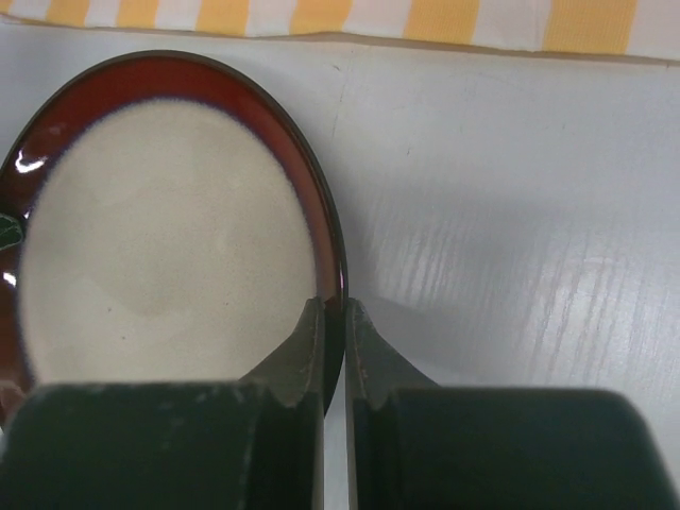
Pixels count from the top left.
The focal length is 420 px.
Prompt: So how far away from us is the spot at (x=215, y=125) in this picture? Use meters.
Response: Roughly 0.176m

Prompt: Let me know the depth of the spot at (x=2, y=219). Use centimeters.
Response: Roughly 20.1cm

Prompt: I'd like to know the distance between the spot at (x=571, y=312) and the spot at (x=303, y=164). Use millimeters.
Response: Roughly 110mm

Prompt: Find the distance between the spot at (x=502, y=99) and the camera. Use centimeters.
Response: Roughly 15.1cm

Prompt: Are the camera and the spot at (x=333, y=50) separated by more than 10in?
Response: No

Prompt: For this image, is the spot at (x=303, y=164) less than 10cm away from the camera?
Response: No

